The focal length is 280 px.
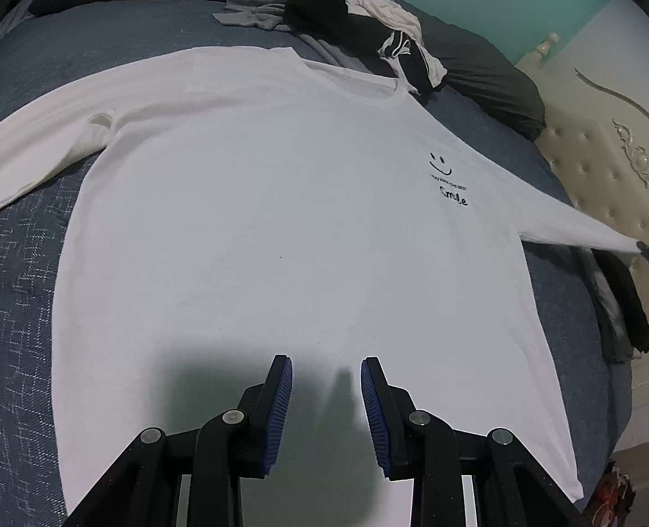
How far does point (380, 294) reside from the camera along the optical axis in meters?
0.199

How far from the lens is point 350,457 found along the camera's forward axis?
0.135 metres

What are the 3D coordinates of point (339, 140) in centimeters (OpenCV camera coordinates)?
(1.5, -12.6, 27.2)

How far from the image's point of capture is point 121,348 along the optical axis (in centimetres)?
11.3

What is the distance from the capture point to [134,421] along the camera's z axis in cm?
9.9

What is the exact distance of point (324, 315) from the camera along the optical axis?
6.80 inches

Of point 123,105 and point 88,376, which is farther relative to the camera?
point 123,105

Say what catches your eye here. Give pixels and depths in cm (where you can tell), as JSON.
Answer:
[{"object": "white long-sleeved shirt", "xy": [279, 197], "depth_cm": 20.2}, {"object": "sleeve", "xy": [576, 225]}]

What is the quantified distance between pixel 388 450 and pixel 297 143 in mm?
242

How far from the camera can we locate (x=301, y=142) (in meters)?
0.245

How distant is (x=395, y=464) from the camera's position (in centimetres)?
5.9

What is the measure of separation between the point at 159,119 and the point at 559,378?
56.4cm

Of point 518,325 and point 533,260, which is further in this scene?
point 533,260

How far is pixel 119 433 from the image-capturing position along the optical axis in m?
0.093

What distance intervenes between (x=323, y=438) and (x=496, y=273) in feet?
0.902

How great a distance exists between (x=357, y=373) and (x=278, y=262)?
0.084 m

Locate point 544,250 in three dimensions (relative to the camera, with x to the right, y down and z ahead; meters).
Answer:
(0.439, -0.038, 0.445)
